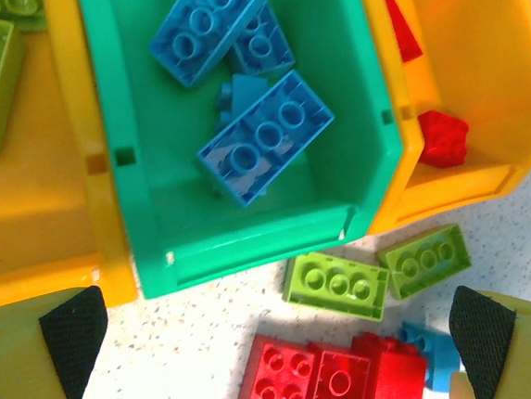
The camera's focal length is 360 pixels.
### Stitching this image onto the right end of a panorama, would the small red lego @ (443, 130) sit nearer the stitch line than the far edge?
no

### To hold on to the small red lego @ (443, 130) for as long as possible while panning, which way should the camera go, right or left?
right

